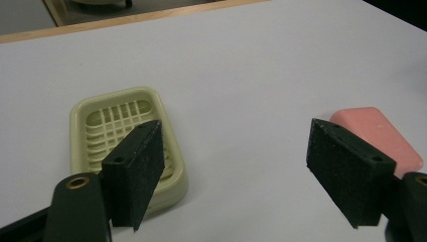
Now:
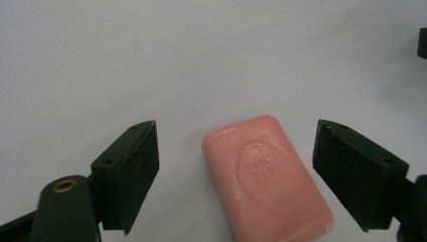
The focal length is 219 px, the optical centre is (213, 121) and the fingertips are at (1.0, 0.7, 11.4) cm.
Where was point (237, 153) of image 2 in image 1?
[359, 122]
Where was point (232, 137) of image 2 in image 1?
[354, 114]
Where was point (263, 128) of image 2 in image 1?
[370, 113]
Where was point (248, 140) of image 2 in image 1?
[363, 117]
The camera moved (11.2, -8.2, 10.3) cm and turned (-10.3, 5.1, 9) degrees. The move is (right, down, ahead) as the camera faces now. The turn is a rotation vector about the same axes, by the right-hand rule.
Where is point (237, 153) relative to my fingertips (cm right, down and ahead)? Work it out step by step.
Match in image 1: (359, 122)
Lens distortion: small
Corrected for the turn = (359, 122) rotated by (10.3, -5.1, -9) degrees = (331, 62)
Shift in x = 331 - 237 = 94 px
Pixels from centre = 331 - 213 = 118 px
Depth = (focal length × move right - pixels from centre × move ahead) / shift = (219 × 11.2 - 118 × 10.3) / 94 = (2452.8 - 1215.4) / 94 = 1237.4 / 94 = 13.2 cm
Right of the camera = (x - centre x) × depth / focal length = (237 - 213) × 13.2 / 219 = 1.4 cm
Down from the camera = (y - centre y) × depth / focal length = (153 - 121) × 13.2 / 219 = 1.9 cm
From the fingertips = (right, down, depth) - fingertips = (1.4, 1.9, 13.2) - (1.0, 0.7, 11.4) = (0.4, 1.2, 1.8) cm
Between the fingers? maybe
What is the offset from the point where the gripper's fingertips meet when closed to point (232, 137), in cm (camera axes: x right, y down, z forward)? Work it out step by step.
Match in image 1: (354, 114)
Lens distortion: small
Corrected for the turn = (354, 114) rotated by (10.3, -5.1, -9) degrees = (326, 55)
Shift in x = 326 - 232 = 94 px
Pixels from centre = 326 - 213 = 113 px
Depth = (focal length × move right - pixels from centre × move ahead) / shift = (219 × 11.2 - 113 × 10.3) / 94 = (2452.8 - 1163.9) / 94 = 1288.9 / 94 = 13.7 cm
Right of the camera = (x - centre x) × depth / focal length = (232 - 213) × 13.7 / 219 = 1.2 cm
Down from the camera = (y - centre y) × depth / focal length = (137 - 121) × 13.7 / 219 = 1.0 cm
From the fingertips = (right, down, depth) - fingertips = (1.2, 1.0, 13.7) - (1.0, 0.7, 11.4) = (0.2, 0.3, 2.3) cm
Between the fingers? no
